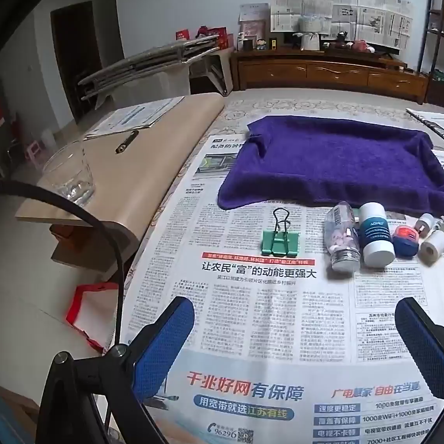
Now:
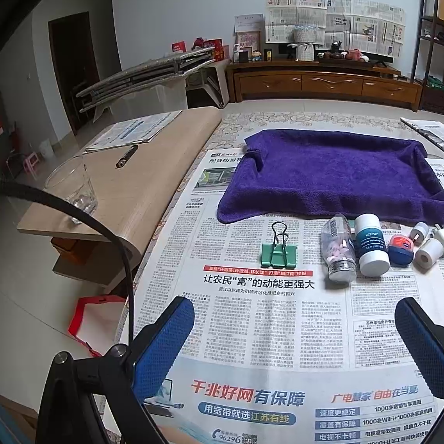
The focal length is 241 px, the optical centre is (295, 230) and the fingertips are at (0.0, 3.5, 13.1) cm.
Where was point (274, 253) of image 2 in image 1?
[275, 240]
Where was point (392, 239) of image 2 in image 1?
[397, 229]
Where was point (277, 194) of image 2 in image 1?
[280, 180]
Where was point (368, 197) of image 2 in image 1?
[374, 186]
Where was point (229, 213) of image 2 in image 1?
[229, 199]
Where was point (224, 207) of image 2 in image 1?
[225, 192]
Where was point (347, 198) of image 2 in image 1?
[352, 186]
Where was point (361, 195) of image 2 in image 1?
[366, 184]
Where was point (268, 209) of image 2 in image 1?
[270, 196]
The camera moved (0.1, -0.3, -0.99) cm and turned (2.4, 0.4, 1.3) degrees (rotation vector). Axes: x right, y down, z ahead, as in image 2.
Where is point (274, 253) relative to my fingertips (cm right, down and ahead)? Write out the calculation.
Same point in image 1: (275, 240)
Lens distortion: small
Corrected for the turn = (275, 240) rotated by (-2.4, -0.4, -1.3) degrees = (274, 251)
Parallax in y = 251 - 253 = -2 px, too small to triangulate
Depth by eye ~ 29.0 cm
Right of the camera = (x - centre x) * depth / focal length = (274 - 295) * 29.0 / 241 = -2.5 cm
Down from the camera = (y - centre y) * depth / focal length = (253 - 230) * 29.0 / 241 = 2.8 cm
Offset = (right, down, depth) - fingertips = (-2.5, 2.8, 29.0) - (0.0, 3.5, 13.1) = (-2.5, -0.7, 15.9) cm
Is that point where the fingertips would close? no
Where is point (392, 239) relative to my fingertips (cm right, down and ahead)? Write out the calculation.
Same point in image 1: (397, 229)
Lens distortion: small
Corrected for the turn = (397, 229) rotated by (-2.4, -0.4, -1.3) degrees = (395, 237)
Parallax in x = 395 - 392 = 3 px, too small to triangulate
Depth by eye ~ 29.4 cm
Right of the camera ~ 12.6 cm
Down from the camera ~ 1.1 cm
Offset = (right, down, depth) - fingertips = (12.6, 1.1, 29.4) - (0.0, 3.5, 13.1) = (12.6, -2.4, 16.3) cm
Is that point where the fingertips would close? no
